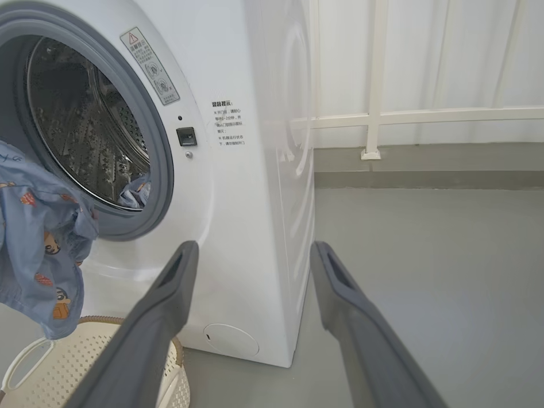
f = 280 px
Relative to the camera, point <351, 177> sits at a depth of 104 centimeters.
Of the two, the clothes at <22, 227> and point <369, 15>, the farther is point <369, 15>.
